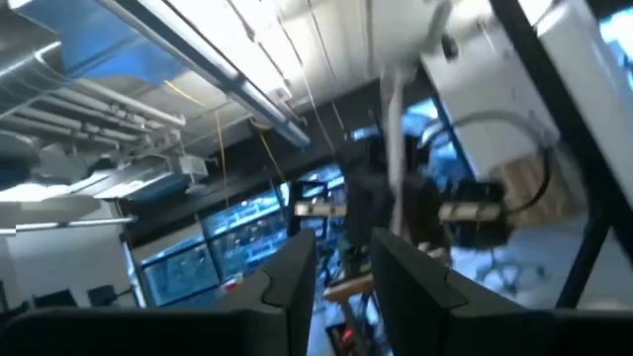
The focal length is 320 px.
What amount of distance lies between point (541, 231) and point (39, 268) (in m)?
5.697

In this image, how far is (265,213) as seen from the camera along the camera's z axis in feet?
14.310

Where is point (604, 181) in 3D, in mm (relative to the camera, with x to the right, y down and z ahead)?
(493, 1, 546)

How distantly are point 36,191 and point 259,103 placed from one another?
2.764m

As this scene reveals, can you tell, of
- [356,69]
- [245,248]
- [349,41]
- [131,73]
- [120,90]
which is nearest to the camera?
[131,73]

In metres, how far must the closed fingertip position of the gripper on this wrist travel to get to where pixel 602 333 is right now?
0.077

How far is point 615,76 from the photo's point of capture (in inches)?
115.94

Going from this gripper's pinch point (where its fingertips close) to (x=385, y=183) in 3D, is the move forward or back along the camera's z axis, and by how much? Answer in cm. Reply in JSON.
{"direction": "forward", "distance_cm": 14.0}

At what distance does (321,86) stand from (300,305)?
404.6cm

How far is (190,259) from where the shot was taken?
450.3 cm

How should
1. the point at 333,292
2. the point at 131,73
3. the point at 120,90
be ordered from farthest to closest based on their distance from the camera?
the point at 120,90 → the point at 131,73 → the point at 333,292

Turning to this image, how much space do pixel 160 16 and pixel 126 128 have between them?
2.051m

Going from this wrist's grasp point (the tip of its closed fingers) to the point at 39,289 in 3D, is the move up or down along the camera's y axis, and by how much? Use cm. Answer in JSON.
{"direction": "down", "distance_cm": 112.8}

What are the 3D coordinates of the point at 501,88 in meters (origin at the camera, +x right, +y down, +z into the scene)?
(2.206, -1.114, 3.825)

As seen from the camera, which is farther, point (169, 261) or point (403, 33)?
point (169, 261)

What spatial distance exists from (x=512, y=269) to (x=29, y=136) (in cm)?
477.3

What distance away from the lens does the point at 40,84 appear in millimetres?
2041

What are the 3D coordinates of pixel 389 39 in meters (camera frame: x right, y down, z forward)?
(0.800, -1.610, 3.617)

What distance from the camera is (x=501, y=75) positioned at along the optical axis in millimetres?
3821

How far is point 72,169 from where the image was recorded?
3188mm

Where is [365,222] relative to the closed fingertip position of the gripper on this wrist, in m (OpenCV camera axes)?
(0.027, 0.014, 0.146)

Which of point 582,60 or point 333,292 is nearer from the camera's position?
point 333,292

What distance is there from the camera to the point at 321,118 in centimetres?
429.3

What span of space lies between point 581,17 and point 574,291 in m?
3.737

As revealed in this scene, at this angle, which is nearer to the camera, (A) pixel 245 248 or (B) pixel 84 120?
(B) pixel 84 120

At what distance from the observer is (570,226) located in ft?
11.650

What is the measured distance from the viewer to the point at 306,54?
3.285 m
